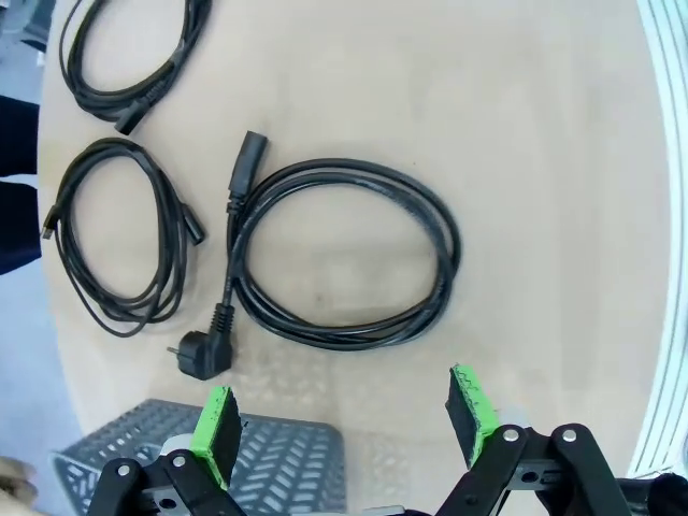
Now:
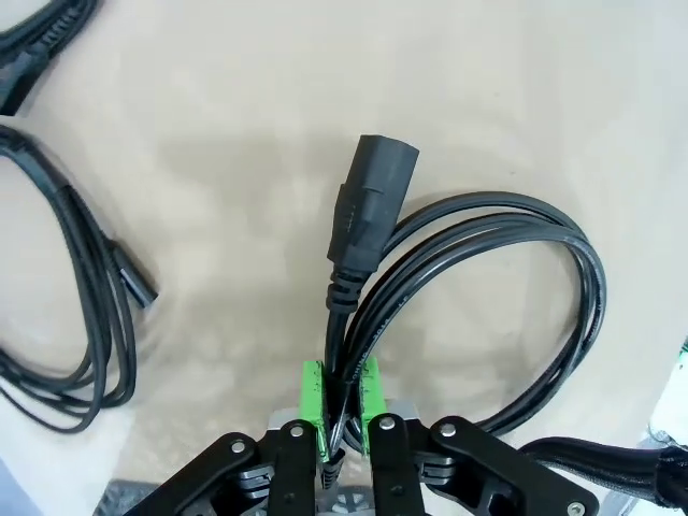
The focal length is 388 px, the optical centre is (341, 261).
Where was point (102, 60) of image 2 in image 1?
[184, 105]
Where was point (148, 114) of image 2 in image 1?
[208, 134]
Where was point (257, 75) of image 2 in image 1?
[263, 112]
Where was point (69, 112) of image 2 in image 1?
[165, 132]
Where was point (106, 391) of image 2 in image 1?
[164, 308]
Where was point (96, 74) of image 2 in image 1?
[181, 112]
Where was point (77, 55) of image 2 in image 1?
[171, 101]
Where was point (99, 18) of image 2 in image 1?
[182, 82]
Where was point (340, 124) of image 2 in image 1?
[308, 135]
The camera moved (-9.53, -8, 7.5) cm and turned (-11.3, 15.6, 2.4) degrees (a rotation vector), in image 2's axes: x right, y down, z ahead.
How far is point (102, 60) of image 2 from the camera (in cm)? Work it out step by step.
In image 1: (184, 105)
Lens distortion: too large to triangulate
Estimated depth ≈ 12.7 cm
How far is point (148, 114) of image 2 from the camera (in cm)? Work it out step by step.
In image 1: (208, 134)
Lens distortion: too large to triangulate
Estimated depth ≈ 13.9 cm
